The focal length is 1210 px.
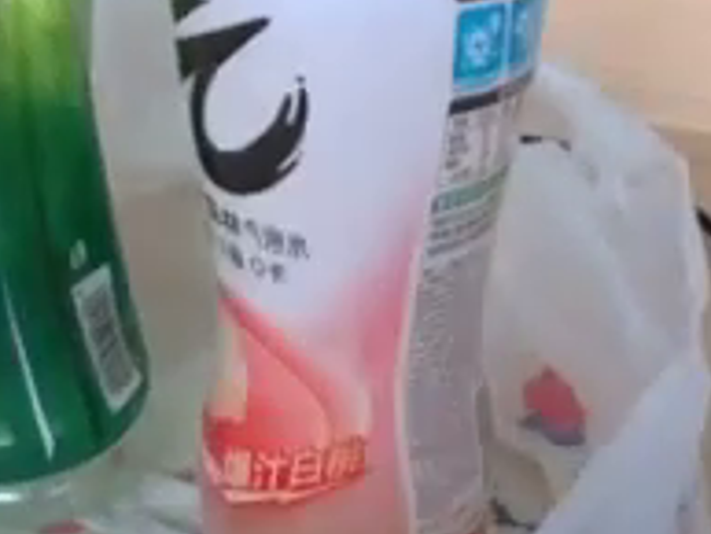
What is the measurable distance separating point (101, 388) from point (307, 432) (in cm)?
8.3

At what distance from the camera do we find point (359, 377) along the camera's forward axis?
244mm

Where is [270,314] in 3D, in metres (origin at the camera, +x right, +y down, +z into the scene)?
(-0.017, 0.010, 0.241)

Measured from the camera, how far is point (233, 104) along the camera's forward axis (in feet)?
0.716

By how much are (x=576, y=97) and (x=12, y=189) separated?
187mm

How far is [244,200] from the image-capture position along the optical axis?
0.228 metres

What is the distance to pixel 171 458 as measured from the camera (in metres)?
0.345

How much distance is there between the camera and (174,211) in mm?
399

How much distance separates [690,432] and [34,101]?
17.1cm

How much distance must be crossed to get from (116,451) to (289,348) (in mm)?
105

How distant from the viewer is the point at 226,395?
0.261 m

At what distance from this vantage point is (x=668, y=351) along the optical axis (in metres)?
0.313

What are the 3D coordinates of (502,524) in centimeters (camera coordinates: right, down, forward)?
(4.0, 7.1, 32.3)

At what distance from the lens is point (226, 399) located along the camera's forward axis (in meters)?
0.261

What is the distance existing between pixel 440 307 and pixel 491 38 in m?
0.056

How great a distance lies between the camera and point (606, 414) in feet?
1.053

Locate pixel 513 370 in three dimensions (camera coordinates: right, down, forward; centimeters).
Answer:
(4.7, 3.1, 35.9)
